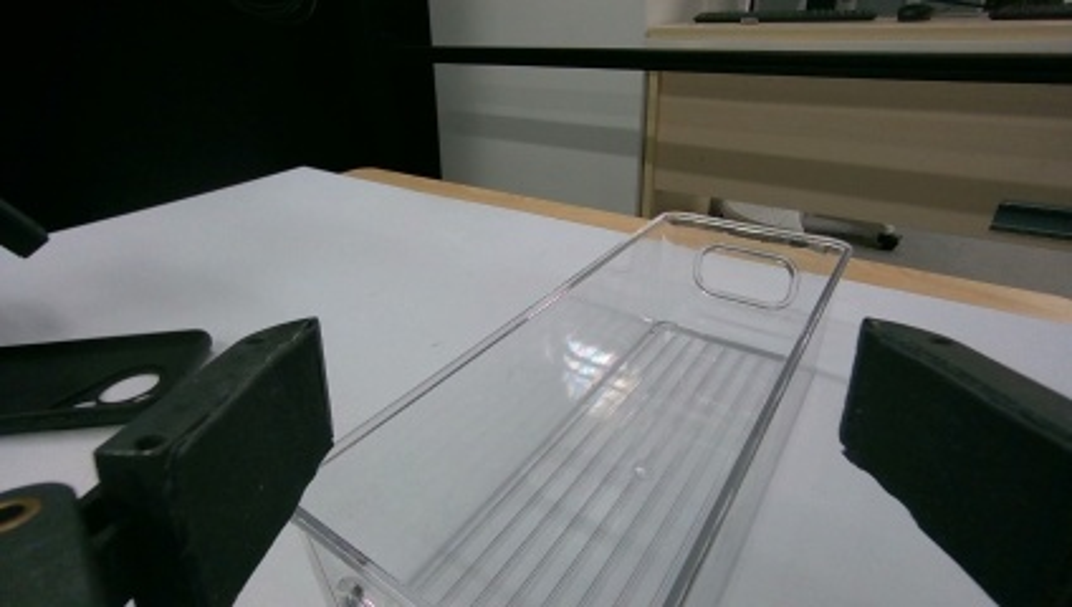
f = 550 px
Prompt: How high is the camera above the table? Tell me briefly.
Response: It's 17.5 centimetres up.

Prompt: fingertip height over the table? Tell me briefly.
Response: The tips are 11.7 centimetres up.

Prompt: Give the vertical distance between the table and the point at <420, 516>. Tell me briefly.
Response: It's 2.1 centimetres up.

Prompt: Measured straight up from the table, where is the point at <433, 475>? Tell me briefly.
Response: It's 3.4 centimetres up.

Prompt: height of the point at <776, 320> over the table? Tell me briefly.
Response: It's 1.8 centimetres up.

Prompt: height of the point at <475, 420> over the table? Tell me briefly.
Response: It's 4.2 centimetres up.

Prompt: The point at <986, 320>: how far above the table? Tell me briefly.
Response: It's 0.0 centimetres up.

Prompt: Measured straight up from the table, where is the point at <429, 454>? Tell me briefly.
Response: Its height is 4.4 centimetres.

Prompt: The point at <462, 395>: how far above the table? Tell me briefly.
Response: It's 5.7 centimetres up.

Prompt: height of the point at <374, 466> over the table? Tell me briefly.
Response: It's 5.5 centimetres up.

